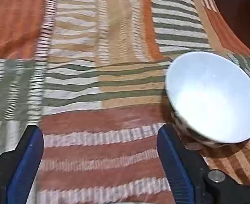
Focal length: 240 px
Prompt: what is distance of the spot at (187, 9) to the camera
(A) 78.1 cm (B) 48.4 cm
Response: (B) 48.4 cm

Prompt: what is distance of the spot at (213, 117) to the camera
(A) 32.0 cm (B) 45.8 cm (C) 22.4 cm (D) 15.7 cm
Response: (A) 32.0 cm

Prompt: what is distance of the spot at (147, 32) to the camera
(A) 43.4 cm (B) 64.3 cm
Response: (A) 43.4 cm

